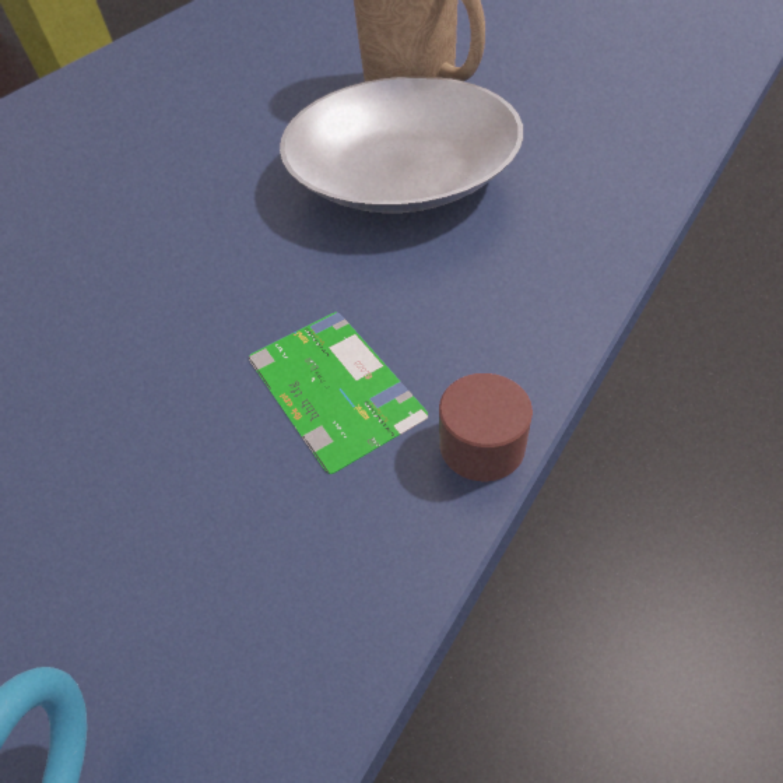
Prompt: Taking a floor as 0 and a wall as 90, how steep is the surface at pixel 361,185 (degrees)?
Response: 0 degrees

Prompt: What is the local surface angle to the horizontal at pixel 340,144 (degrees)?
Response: 28 degrees

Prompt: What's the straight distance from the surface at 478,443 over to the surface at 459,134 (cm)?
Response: 26.6 cm

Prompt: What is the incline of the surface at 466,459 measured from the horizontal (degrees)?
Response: 90 degrees

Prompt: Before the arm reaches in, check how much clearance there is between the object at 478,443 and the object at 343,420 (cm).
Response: 1.0 cm

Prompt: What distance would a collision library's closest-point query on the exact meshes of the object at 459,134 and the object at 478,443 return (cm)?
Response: 12.5 cm

